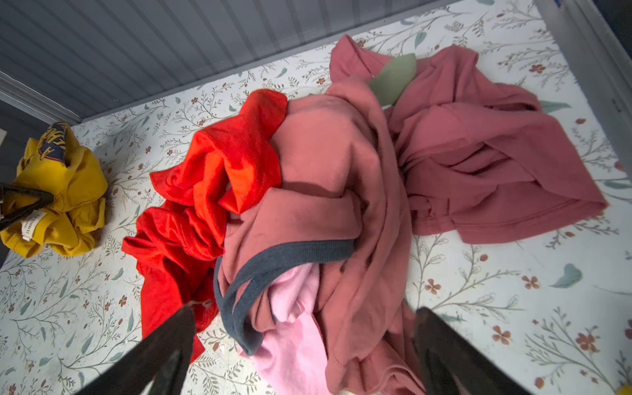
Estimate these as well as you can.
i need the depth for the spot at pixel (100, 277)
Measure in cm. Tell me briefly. From the lens, the spot at pixel (100, 277) is about 40.5 centimetres away.
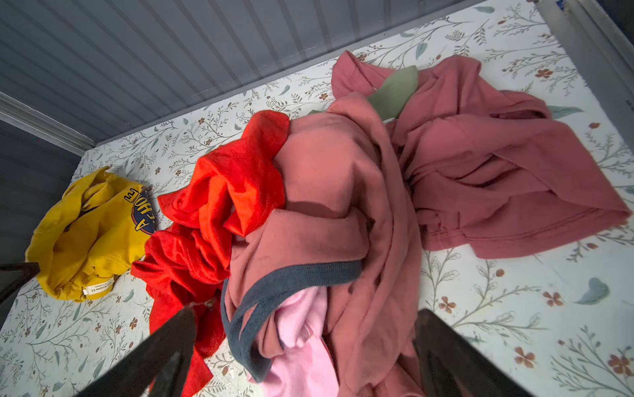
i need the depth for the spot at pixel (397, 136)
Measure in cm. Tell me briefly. From the lens, the spot at pixel (397, 136) is about 25.6 centimetres away.
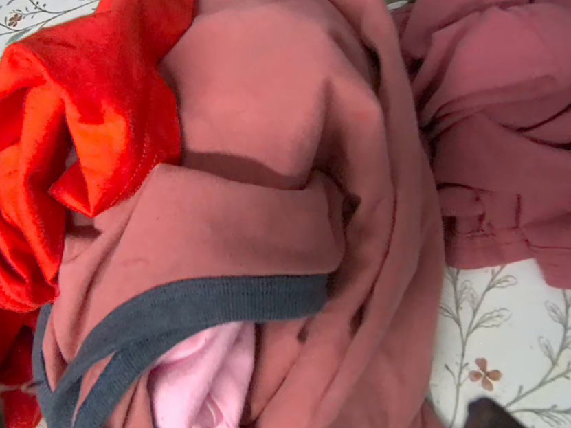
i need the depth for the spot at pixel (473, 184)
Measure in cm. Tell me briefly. From the lens, the spot at pixel (473, 184) is about 24.9 centimetres away.
